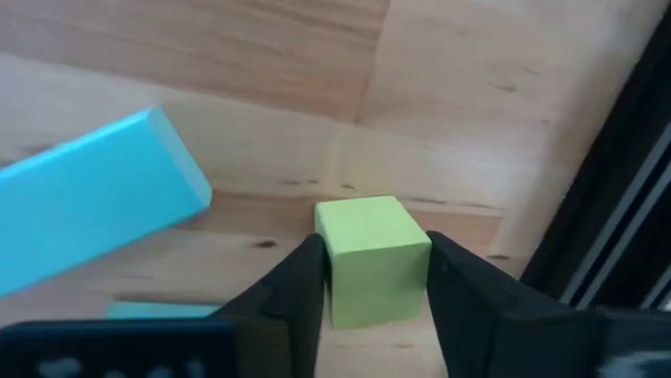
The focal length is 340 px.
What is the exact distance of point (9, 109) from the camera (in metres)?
0.088

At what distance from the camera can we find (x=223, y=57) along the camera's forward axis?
96mm

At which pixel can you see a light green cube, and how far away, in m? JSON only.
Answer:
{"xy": [373, 257], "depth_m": 0.094}

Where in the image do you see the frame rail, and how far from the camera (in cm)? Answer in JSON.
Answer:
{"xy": [620, 200], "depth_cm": 13.1}

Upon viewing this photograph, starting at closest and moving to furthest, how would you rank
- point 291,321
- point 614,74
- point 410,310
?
point 291,321
point 410,310
point 614,74

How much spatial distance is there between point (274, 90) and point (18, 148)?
0.071m

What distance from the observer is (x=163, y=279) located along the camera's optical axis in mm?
120

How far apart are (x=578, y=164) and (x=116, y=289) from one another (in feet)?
0.611

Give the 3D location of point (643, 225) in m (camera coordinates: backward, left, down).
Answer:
(-0.163, -0.144, 0.017)

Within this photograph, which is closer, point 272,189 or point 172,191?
point 172,191

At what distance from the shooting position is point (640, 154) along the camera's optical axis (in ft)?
0.413

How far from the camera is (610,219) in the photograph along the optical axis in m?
0.133

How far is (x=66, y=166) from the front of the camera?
0.082m

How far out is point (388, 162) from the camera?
12.3 cm

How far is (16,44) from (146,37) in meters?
0.030

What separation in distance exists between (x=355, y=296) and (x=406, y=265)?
0.67 inches

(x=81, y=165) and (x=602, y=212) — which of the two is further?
(x=602, y=212)

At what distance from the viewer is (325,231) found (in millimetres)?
103

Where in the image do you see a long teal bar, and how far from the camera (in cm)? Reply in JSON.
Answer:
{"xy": [94, 200], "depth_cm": 8.6}

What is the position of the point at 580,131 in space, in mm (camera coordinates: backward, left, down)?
(-138, -97, -24)
